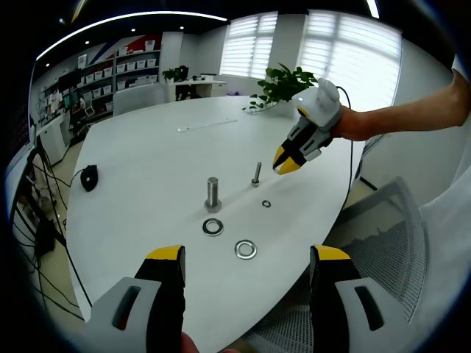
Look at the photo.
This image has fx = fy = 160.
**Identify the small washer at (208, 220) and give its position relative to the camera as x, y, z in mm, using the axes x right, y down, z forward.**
[-62, 73, 270]

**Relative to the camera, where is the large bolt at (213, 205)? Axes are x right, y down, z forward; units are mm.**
[-54, 46, 284]

